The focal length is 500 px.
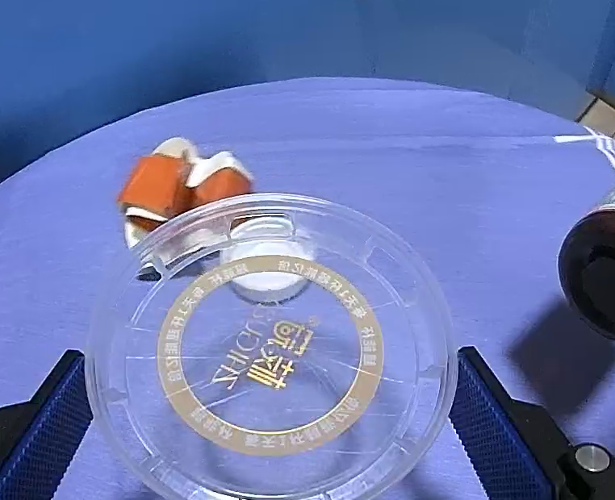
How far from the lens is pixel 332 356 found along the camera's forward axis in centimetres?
12.2

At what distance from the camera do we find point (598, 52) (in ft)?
3.24

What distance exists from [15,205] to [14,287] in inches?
2.32

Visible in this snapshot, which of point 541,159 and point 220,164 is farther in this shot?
point 541,159

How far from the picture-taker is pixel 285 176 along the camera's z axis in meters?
0.26

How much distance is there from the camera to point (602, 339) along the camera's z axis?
197mm

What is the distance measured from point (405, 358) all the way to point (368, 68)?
1.393ft

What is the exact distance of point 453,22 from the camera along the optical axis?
1.760ft

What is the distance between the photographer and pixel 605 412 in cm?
17.6

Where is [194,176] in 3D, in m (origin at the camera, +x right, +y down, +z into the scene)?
(-0.053, -0.035, 0.228)

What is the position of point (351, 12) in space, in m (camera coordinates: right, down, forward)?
(0.043, -0.215, 0.416)

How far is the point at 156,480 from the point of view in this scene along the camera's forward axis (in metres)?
0.10

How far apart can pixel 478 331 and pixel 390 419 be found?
0.344 feet

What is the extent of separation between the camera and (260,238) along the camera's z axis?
13.7 cm

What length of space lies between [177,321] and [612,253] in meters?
0.12

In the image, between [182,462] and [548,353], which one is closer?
[182,462]

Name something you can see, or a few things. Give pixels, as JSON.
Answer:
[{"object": "clear plastic lid", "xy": [272, 359]}]

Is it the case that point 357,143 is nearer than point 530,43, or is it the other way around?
point 357,143
